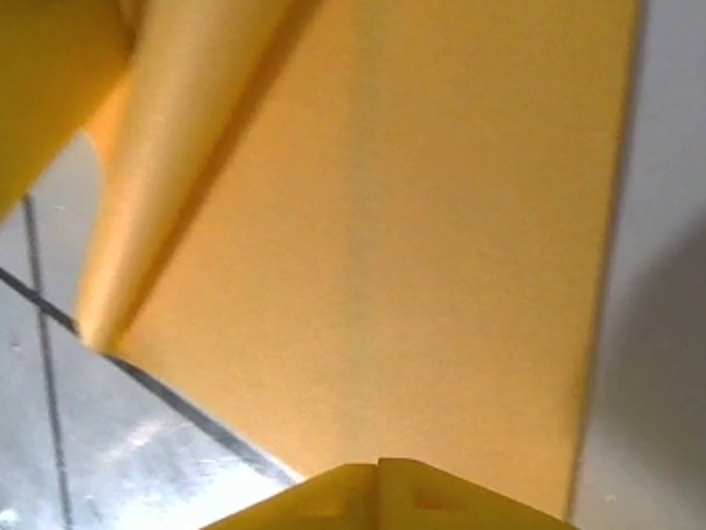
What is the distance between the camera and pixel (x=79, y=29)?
4.4 inches
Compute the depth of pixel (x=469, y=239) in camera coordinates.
3.5 inches
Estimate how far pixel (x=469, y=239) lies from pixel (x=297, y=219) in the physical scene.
1.1 inches
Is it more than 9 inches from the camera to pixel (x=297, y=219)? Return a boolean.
false
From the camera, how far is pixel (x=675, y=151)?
2.8 inches
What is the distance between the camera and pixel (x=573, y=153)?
3.0 inches
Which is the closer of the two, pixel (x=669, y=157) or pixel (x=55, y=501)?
pixel (x=669, y=157)
